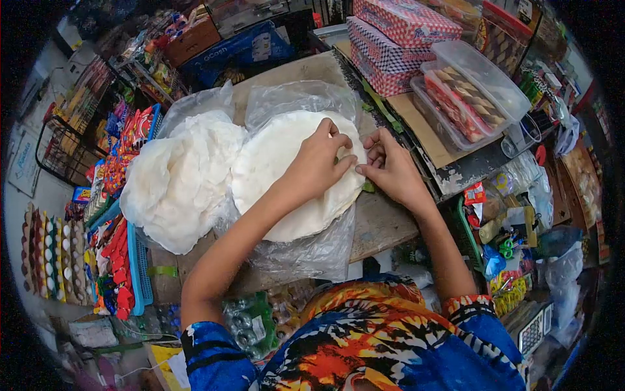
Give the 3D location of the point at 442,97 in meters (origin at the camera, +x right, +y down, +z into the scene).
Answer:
(0.217, -0.167, 0.250)

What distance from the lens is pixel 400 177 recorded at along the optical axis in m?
0.250

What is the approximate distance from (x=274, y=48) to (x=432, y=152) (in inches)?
69.55

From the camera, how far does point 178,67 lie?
1100mm

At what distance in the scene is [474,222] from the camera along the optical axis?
476 millimetres

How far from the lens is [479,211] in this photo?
46.9 cm

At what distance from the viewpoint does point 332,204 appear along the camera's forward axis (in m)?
0.292

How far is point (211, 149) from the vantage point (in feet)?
1.145

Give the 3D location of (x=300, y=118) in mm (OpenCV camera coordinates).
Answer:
(-23, -152, 363)

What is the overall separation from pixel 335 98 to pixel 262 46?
1.557 meters

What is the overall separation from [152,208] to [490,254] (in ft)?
2.758

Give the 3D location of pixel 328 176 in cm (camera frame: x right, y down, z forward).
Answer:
(2.1, -2.8, 25.9)

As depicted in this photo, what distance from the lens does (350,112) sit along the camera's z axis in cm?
34.1

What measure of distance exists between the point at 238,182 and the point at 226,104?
0.219 metres

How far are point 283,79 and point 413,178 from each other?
14.75 inches

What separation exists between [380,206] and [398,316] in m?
0.172

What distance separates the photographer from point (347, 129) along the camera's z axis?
1.058 ft

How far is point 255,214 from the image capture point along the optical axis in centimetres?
25.0
